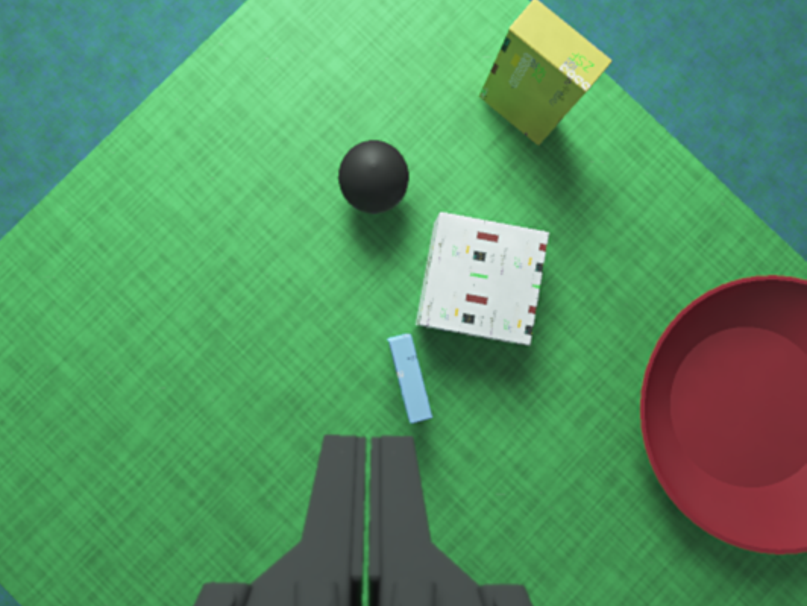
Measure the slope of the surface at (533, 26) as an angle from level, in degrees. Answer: 0 degrees.
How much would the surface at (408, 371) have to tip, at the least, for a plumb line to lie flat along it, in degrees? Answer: 90 degrees.
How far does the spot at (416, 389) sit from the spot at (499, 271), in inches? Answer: 5 in.
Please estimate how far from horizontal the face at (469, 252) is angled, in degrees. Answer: 0 degrees.
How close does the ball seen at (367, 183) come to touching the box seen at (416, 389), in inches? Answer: 5 in.
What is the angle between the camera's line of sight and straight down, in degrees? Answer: 5 degrees.
